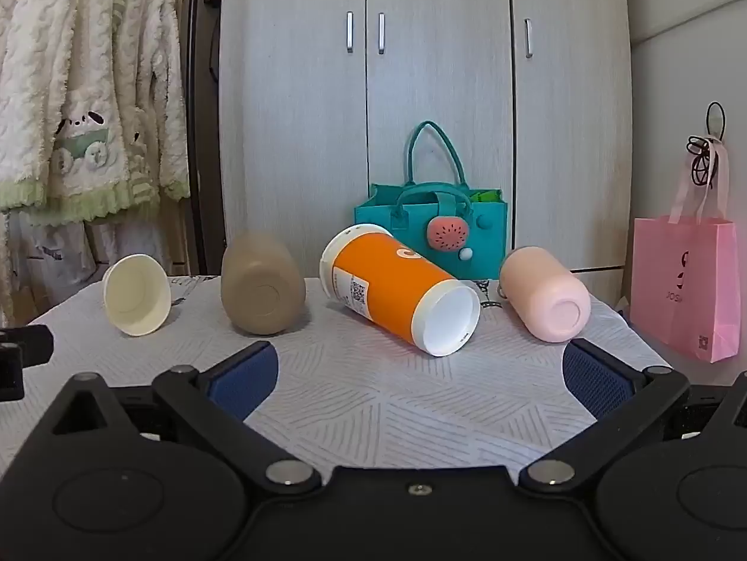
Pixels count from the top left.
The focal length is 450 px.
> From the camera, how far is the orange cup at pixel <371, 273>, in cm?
The depth is 35.6 cm.
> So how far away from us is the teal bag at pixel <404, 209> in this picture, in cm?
Around 81.3 cm.
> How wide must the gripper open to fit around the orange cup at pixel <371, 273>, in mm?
It's about 65 mm across.
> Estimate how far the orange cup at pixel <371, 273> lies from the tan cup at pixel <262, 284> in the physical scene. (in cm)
approx 8.9 cm
